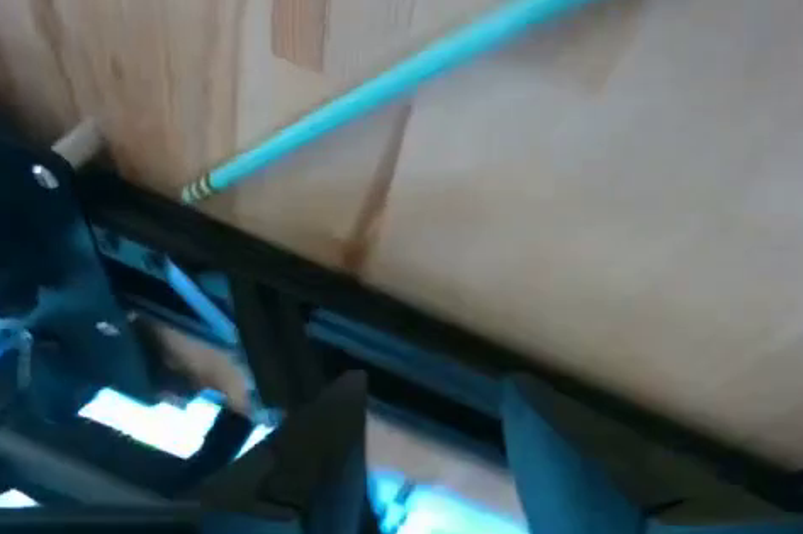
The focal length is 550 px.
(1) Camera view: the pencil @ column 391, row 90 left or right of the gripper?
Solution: left
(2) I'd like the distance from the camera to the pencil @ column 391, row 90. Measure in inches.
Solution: 6.0
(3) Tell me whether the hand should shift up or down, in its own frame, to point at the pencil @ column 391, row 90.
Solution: up
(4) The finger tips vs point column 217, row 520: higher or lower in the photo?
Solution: higher
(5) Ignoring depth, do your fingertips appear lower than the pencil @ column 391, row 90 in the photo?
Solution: yes
